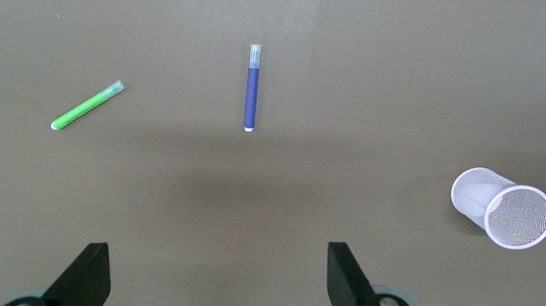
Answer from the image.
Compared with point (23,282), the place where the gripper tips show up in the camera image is higher.
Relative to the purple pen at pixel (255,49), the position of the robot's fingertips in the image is lower.
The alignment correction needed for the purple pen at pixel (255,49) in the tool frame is 1.1 inches to the right and 4.7 inches up.
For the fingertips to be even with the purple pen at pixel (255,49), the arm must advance 15.9 inches.
